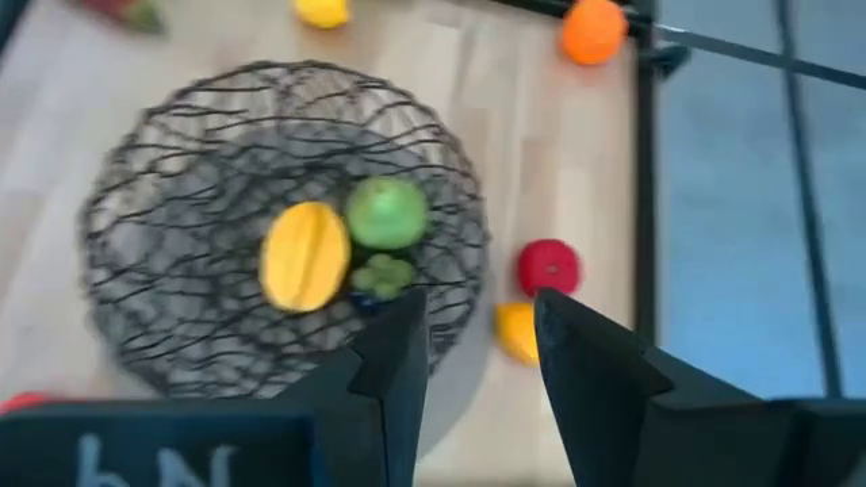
Q1. Would moving the red apple at 548,263 leftward in the camera view bring it horizontally closer to the orange-yellow fruit at 305,248? Format: JSON
A1. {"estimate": "yes"}

Q2. Suppose the robot spins its wrist half a turn around the camera's viewing axis. Would the red apple at 548,263 then appear right or left of the green apple at 386,207? Format: JSON
A2. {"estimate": "left"}

